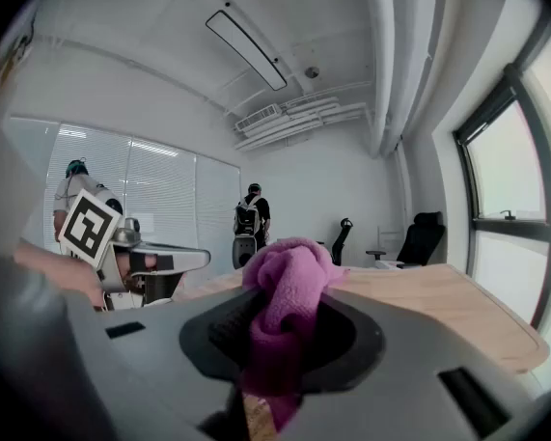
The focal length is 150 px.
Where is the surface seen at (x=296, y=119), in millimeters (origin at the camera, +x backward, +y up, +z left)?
(-2171, 1753, -351)

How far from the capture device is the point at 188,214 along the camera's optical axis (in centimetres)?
223.5

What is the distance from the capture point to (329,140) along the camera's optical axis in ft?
7.823

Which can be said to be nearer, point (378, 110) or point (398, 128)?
point (378, 110)

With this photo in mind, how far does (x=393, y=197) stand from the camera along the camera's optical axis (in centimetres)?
186.9

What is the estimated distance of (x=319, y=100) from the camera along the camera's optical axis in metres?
1.903

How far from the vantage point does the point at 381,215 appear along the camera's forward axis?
1983mm

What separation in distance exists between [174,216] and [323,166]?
2669mm

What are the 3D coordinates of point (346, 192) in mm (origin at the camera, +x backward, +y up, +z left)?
(-2270, 468, -1209)

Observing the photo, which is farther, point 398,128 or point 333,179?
point 333,179

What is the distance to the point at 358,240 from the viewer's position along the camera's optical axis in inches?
86.29

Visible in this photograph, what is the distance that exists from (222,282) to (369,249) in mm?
2242

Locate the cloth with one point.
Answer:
[286,274]

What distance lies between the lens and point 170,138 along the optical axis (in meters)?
1.865

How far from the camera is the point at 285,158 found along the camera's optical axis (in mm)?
2866

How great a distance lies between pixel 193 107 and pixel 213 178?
1.420 m

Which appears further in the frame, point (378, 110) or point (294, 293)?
point (378, 110)

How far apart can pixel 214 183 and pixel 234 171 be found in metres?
0.594
